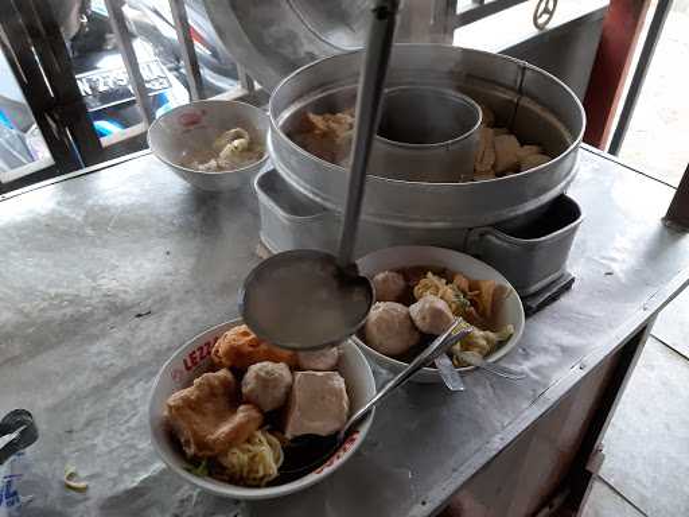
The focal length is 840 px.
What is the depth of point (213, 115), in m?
0.990
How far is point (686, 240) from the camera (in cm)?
87.0
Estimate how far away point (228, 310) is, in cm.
80.6
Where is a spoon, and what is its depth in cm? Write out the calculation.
Position in the image: (335, 440)
Endpoints: (280, 474), (467, 323)
Size in the image = sqrt((467 - 280)^2 + (474 - 323)^2) = 240 px
Actual size ≈ 18.6 cm
Depth = focal length * actual size / size in the image = 840 * 18.6 / 240 = 65.1 cm
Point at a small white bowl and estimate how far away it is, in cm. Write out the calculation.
Position in the image: (202, 364)
Endpoints: (148, 412), (372, 418)
Size in the image = sqrt((372 - 148)^2 + (418 - 412)^2) = 224 px
Actual size ≈ 17.9 cm
Depth = focal length * actual size / size in the image = 840 * 17.9 / 224 = 67.1 cm
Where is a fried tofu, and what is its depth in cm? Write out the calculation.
Position in the image: (211, 415)
Endpoints: (167, 418), (260, 411)
Size in the image = sqrt((260 - 167)^2 + (418 - 411)^2) = 93 px
Actual size ≈ 7.1 cm
Depth = focal length * actual size / size in the image = 840 * 7.1 / 93 = 64.1 cm
